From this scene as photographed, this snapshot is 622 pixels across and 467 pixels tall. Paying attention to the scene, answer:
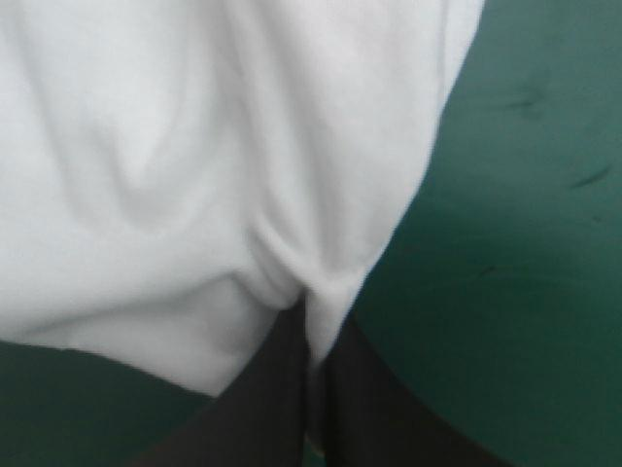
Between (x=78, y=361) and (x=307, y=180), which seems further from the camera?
(x=78, y=361)

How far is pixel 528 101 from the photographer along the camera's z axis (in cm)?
10.3

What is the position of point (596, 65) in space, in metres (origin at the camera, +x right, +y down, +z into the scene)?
(0.059, -0.030, 0.099)

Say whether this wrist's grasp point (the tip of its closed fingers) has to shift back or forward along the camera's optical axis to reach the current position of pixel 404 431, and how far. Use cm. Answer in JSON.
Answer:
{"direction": "back", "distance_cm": 5.4}

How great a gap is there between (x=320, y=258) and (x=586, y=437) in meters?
0.087

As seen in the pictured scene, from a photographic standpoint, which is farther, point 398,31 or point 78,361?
point 78,361

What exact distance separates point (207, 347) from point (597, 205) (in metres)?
0.098

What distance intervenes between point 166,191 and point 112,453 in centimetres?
9.2

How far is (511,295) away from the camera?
11.7 cm

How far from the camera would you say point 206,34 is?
10.3 cm

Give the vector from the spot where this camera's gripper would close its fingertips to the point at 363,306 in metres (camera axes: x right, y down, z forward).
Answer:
(0.013, -0.008, 0.001)

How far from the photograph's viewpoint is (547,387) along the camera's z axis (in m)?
0.124

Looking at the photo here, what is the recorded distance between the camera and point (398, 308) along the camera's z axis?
4.82 inches

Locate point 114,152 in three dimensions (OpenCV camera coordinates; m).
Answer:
(-0.043, -0.013, 0.106)

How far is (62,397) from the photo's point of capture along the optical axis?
143 mm

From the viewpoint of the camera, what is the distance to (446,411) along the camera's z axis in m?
0.130

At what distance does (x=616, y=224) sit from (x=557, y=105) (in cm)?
3.1

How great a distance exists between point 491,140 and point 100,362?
119 mm

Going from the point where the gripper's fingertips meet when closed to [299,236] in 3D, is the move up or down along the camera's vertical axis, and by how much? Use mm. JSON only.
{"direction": "up", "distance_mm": 26}

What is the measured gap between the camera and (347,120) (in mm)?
101

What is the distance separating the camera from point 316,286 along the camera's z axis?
108mm

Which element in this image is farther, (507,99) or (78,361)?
(78,361)

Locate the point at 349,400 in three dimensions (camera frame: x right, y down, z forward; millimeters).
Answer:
(6, 30, 77)

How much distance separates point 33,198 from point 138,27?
4.5 centimetres

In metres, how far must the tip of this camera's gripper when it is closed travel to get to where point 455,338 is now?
0.036
